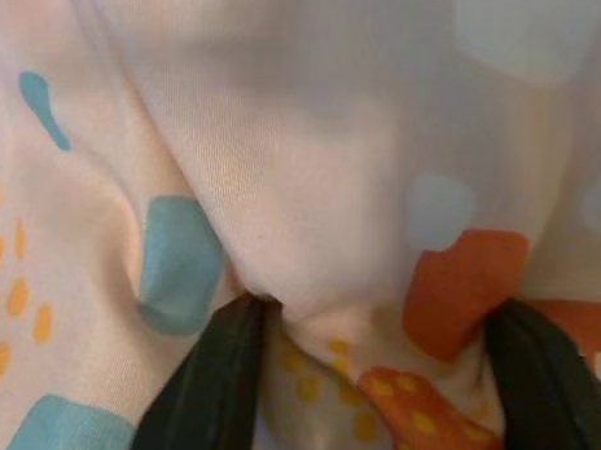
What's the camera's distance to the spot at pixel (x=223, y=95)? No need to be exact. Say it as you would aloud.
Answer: Eight centimetres.
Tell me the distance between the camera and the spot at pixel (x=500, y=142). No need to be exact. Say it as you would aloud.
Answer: Eight centimetres.
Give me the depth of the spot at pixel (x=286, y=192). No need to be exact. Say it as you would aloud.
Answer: Eight centimetres.
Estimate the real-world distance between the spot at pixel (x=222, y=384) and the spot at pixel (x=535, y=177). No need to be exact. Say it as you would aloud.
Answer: Six centimetres.
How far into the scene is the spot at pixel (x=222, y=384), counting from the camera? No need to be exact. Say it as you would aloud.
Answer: Eight centimetres.
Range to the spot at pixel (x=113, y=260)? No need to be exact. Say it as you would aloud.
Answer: Ten centimetres.
